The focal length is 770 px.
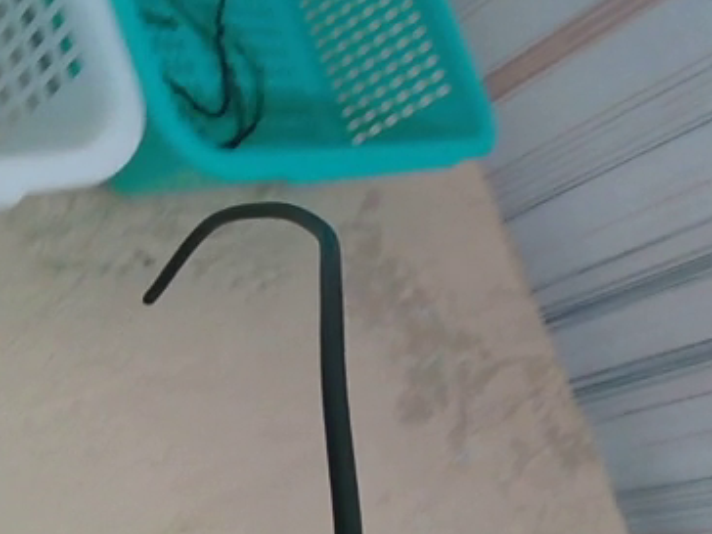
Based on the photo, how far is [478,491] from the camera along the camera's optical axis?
1.719ft

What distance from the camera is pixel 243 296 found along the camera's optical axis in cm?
44.0

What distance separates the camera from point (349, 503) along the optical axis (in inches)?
3.37

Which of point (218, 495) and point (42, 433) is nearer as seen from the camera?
point (42, 433)

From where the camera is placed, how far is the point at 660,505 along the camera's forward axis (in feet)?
2.28

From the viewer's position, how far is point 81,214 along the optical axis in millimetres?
385

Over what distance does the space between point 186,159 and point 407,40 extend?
255mm

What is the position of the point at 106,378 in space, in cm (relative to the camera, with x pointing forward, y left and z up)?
(36.1, 12.0, -5.4)

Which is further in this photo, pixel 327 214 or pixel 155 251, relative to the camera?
pixel 327 214

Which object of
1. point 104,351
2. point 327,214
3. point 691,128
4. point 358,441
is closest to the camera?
point 104,351

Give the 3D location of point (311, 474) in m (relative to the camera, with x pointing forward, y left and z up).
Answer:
(0.427, 0.025, -0.118)

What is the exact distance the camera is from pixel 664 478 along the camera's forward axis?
688mm

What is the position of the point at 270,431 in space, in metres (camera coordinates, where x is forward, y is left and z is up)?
(0.418, 0.047, -0.091)

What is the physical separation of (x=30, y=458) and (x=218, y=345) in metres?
0.12

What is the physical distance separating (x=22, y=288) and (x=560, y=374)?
0.46 metres

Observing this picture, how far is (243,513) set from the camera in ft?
1.27

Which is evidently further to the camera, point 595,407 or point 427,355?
point 595,407

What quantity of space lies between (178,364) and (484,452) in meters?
0.25

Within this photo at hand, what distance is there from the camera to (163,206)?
0.42 m

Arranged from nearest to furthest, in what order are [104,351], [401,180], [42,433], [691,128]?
[42,433]
[104,351]
[401,180]
[691,128]

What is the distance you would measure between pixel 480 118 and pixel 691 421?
0.36 metres

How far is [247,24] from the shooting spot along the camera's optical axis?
52.4 cm

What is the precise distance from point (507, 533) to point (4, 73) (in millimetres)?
425
